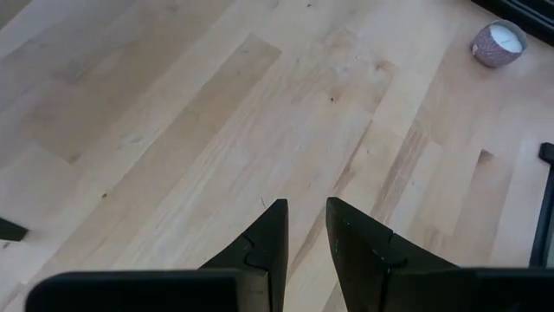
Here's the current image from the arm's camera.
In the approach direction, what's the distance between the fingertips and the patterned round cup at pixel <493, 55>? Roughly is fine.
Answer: About 13in, forward only.
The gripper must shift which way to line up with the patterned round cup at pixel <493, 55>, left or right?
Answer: That's right.
